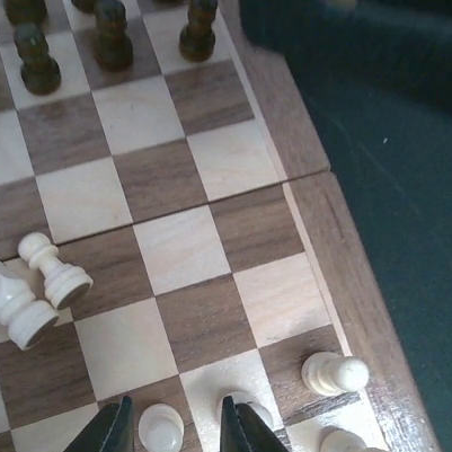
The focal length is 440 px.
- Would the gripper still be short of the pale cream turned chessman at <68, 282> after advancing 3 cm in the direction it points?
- Yep
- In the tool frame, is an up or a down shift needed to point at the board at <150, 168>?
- Move up.
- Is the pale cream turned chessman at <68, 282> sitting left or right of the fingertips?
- Left!
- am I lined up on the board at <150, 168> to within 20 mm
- Nope
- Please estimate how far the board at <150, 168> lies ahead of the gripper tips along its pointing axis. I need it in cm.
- 10.2 cm or so.
